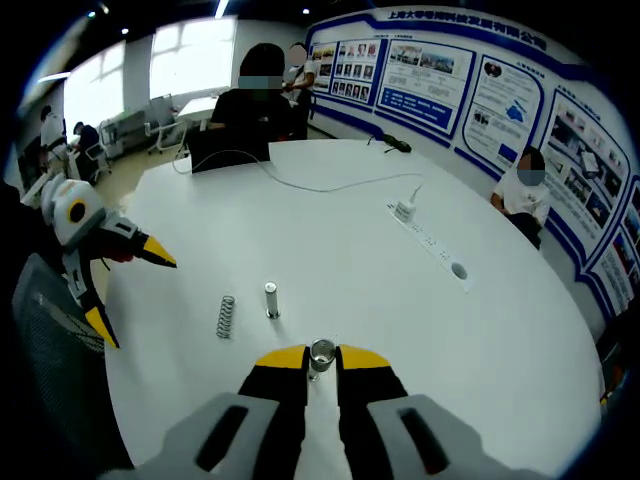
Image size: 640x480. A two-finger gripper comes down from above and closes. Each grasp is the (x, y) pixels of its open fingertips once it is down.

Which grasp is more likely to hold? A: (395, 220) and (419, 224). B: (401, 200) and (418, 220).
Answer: B

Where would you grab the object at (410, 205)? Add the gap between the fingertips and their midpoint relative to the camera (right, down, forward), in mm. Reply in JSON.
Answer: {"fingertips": [[393, 202], [418, 215]], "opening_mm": 61, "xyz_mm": [173, -80, 414]}

